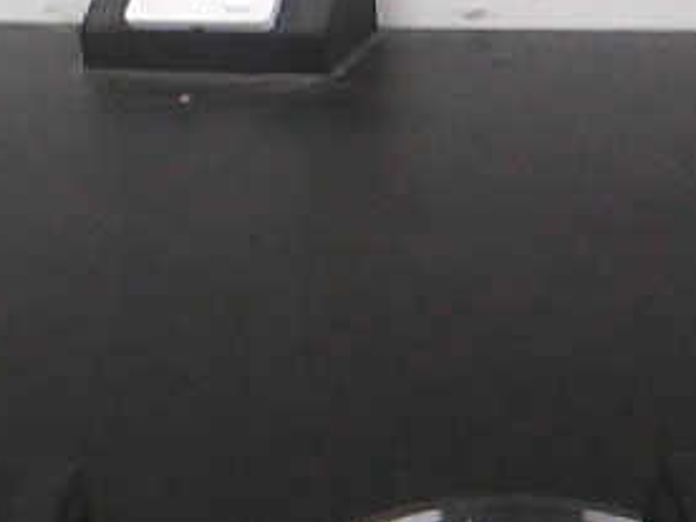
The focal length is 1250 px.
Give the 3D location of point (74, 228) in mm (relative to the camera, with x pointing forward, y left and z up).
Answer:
(510, 111, 13)

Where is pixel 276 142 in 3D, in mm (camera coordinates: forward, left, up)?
(578, 33, 55)

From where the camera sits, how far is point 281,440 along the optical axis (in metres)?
0.362

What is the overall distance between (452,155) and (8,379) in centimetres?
22.5

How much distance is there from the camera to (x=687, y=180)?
1.654ft

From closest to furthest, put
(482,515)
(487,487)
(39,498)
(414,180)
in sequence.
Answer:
(39,498) < (482,515) < (487,487) < (414,180)

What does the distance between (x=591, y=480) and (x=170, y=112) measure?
1.168 feet

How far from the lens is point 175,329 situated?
0.427m

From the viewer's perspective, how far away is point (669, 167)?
0.515 metres

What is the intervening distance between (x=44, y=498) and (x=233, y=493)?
0.237 metres

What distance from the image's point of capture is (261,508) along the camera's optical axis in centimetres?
33.4

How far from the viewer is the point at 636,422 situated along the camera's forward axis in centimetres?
35.8

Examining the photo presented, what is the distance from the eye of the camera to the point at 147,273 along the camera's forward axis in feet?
1.535

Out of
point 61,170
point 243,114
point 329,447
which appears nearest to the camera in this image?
point 329,447

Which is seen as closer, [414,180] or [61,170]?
[414,180]

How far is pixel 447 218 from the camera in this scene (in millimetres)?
490

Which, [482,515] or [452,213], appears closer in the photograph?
[482,515]

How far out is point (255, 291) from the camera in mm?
449

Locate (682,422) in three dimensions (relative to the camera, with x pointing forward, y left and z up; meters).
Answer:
(0.356, -0.095, -0.046)

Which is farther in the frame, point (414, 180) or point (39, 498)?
point (414, 180)

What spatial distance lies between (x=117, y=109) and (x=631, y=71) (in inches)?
10.26

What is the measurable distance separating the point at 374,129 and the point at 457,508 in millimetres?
418

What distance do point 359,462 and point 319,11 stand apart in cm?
36.7
